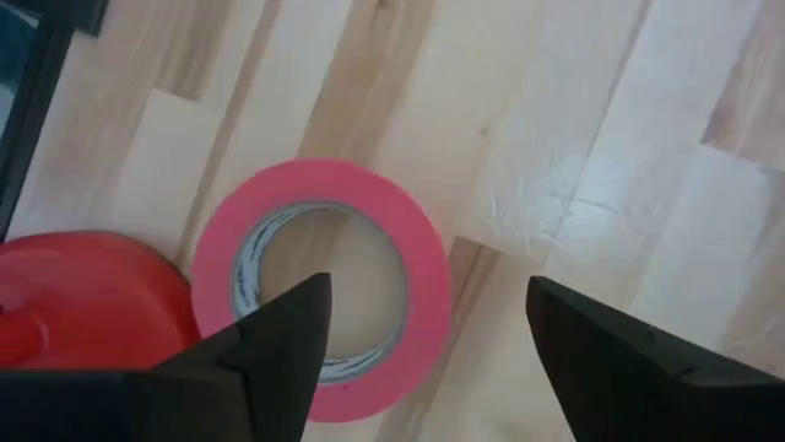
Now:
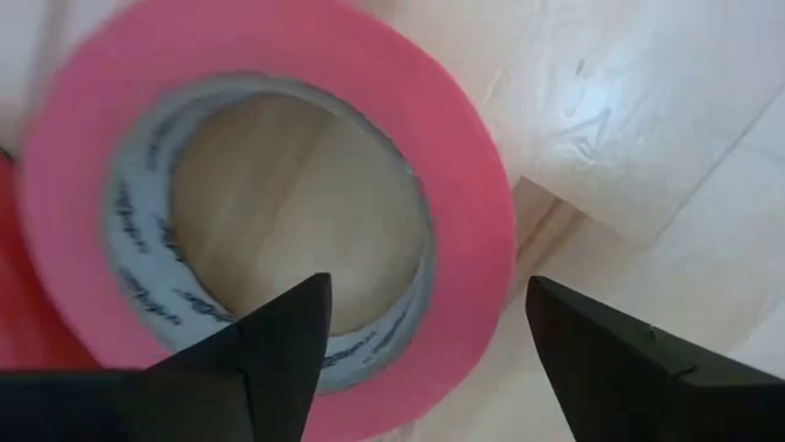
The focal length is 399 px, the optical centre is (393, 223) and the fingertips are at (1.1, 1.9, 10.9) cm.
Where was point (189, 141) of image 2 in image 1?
[270, 242]
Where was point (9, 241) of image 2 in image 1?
[174, 308]
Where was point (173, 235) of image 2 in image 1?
[259, 298]
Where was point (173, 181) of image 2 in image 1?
[260, 266]
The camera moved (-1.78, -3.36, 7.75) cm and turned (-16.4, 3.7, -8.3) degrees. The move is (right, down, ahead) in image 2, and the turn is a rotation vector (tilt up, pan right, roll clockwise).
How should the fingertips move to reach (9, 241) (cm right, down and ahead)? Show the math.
In image 1: (174, 308)
Lens distortion: small
Corrected for the turn = (174, 308) rotated by (16.4, -3.7, 8.3) degrees = (139, 159)
Disparity in x = 139 - 9 = 130 px
Pixels from centre = 139 - 393 = -254 px
Depth = (focal length × move right - pixels from centre × move ahead) / disparity = (399 × (-1.78) - (-254) × 7.75) / 130 = (-710.22 - (-1968.5)) / 130 = 1258.28 / 130 = 9.7 cm
Right of the camera = (x - centre x) × depth / focal length = (9 - 393) × 9.7 / 399 = -9.3 cm
Down from the camera = (y - centre y) × depth / focal length = (241 - 223) × 9.7 / 399 = 0.4 cm
From the fingertips = (right, down, depth) - fingertips = (-9.3, 0.4, 9.7) - (1.1, 1.9, 10.9) = (-10.4, -1.5, -1.2) cm
Between the fingers? no
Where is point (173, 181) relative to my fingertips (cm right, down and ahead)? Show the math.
In image 1: (260, 266)
Lens distortion: small
Corrected for the turn = (260, 266) rotated by (16.4, -3.7, 8.3) degrees = (231, 128)
Disparity in x = 231 - 173 = 58 px
Pixels from centre = 231 - 393 = -162 px
Depth = (focal length × move right - pixels from centre × move ahead) / disparity = (399 × (-1.78) - (-162) × 7.75) / 58 = (-710.22 - (-1255.5)) / 58 = 545.28 / 58 = 9.4 cm
Right of the camera = (x - centre x) × depth / focal length = (173 - 393) × 9.4 / 399 = -5.2 cm
Down from the camera = (y - centre y) × depth / focal length = (181 - 223) × 9.4 / 399 = -1.0 cm
From the fingertips = (right, down, depth) - fingertips = (-5.2, -1.0, 9.4) - (1.1, 1.9, 10.9) = (-6.3, -2.9, -1.5) cm
Between the fingers? no
